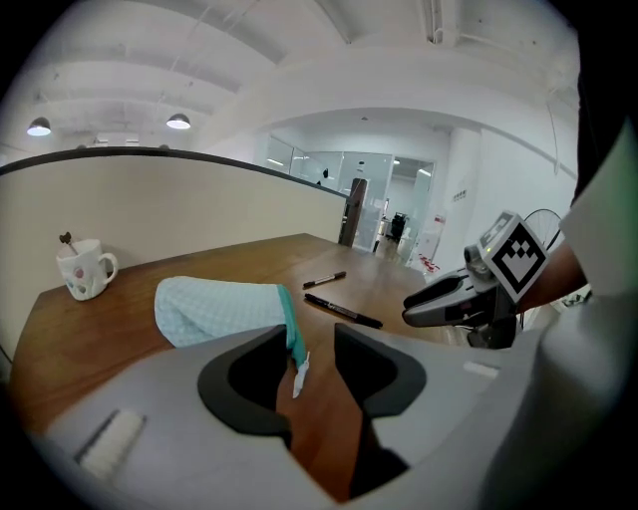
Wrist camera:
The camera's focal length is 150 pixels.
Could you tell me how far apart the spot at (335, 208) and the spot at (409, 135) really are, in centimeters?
About 338 centimetres, straight-line.
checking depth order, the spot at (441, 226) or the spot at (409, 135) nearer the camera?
The nearer one is the spot at (441, 226).
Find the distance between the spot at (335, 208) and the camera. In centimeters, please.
106 centimetres or so.
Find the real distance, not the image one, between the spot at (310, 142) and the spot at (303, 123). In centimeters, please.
Just about 186 centimetres.
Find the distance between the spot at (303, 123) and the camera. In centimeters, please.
Close to 211 centimetres.
